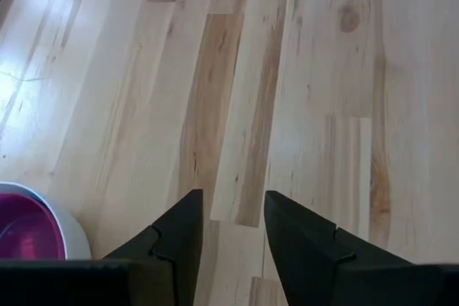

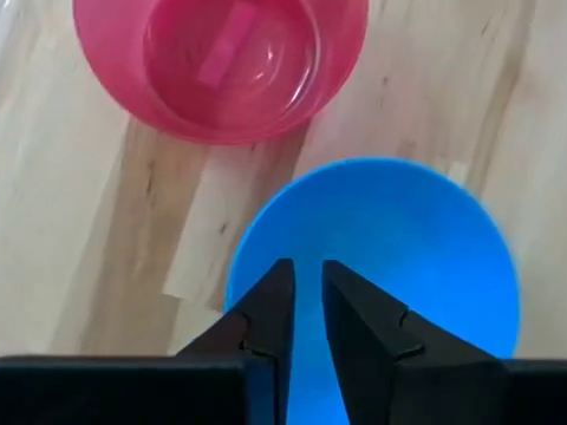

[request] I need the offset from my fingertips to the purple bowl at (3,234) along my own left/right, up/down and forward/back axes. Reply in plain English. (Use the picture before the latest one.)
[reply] 216mm left, 111mm down and 139mm forward in the gripper frame.
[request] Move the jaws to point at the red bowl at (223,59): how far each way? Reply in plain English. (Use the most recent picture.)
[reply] About 36mm left and 64mm up.
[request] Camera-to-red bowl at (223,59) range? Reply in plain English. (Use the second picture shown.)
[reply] Somewhere near 197mm.
